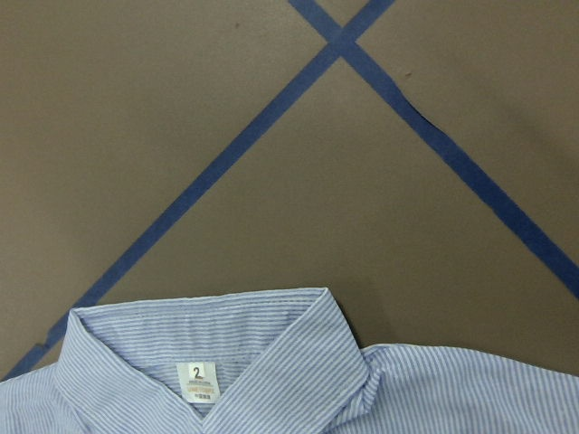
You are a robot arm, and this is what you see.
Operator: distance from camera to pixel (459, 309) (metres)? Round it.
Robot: 0.20 metres
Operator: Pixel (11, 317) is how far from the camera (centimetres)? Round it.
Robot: 28 centimetres
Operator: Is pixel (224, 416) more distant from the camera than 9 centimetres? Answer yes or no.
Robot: yes
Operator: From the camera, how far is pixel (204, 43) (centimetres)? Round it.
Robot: 24 centimetres
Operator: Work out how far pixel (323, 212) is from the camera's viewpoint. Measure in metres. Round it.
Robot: 0.22 metres
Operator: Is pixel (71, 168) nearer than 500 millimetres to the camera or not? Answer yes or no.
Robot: yes
